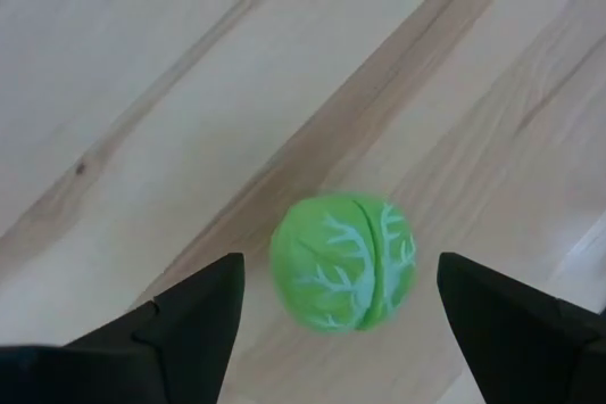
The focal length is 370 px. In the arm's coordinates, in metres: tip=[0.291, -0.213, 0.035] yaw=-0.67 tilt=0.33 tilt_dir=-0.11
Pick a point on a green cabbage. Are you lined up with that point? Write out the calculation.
Green cabbage: at (342, 264)
Going straight down, the gripper lands at: (344, 271)
Offset right in the image ≈ 0.000 m
Offset up in the image ≈ 0.001 m
Image right, in the arm's axes = (cos(yaw), sin(yaw)) = (cos(-0.67), sin(-0.67)) = (0.784, -0.621)
Image up, in the arm's axes = (-sin(yaw), cos(yaw)) = (0.621, 0.784)
Move = offset right × image right + offset up × image up = 0.000 × (0.784, -0.621) + 0.001 × (0.621, 0.784) = (0.001, 0.001) m
Goal = tip + move = (0.291, -0.213) + (0.001, 0.001) = (0.292, -0.212) m
Distance to move = √(0.001² + 0.001²) = 0.001 m
Lined up (within 0.02 m)? 0.001 < 0.02, so yes
